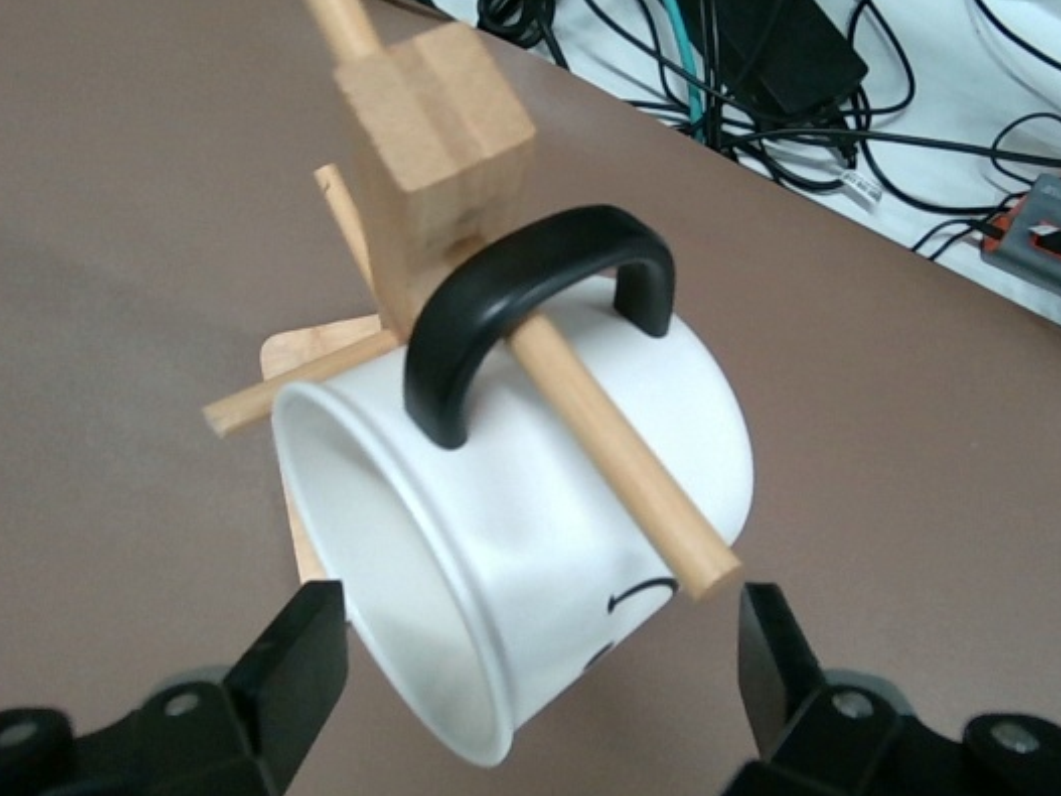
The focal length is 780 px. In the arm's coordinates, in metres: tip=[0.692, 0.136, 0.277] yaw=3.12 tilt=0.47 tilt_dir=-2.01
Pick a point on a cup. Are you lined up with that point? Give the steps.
Cup: at (544, 512)
Spot straight below the gripper: (541, 634)
Gap right in the picture ≈ -0.002 m
Gap up in the picture ≈ 0.023 m
Picture right, in the arm's axes = (cos(yaw), sin(yaw)) = (cos(3.12), sin(3.12)) = (-1.000, 0.022)
Picture up, in the arm's axes = (-sin(yaw), cos(yaw)) = (-0.022, -1.000)
Move = gap right × picture right + gap up × picture up = -0.002 × (-1.000, 0.022) + 0.023 × (-0.022, -1.000) = (0.001, -0.023) m
Goal = tip + move = (0.692, 0.136) + (0.001, -0.023) = (0.693, 0.113) m
Length of the move = √(0.001² + (-0.023)²) = 0.023 m
Lined up (within 0.02 m)? 0.023 ≥ 0.02, so no
